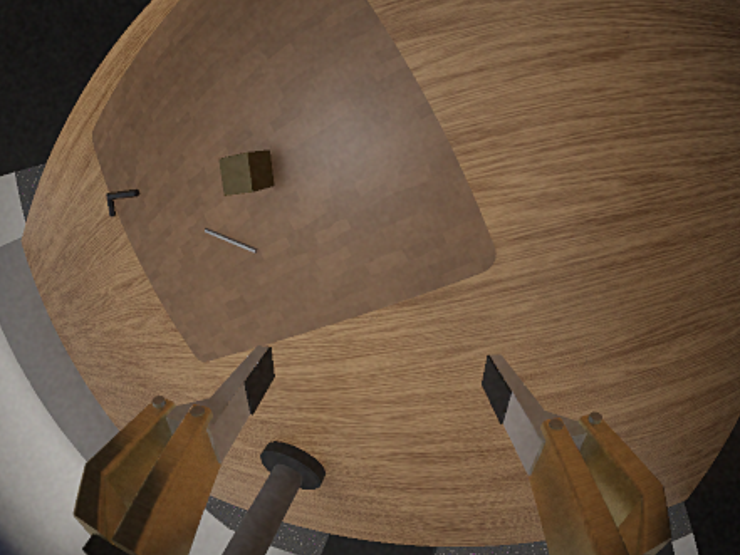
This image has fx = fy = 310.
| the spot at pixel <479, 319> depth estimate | 20.9 cm |
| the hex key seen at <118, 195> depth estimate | 25.9 cm |
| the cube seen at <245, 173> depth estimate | 18.4 cm |
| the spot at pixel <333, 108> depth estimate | 17.8 cm |
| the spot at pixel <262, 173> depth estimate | 19.5 cm |
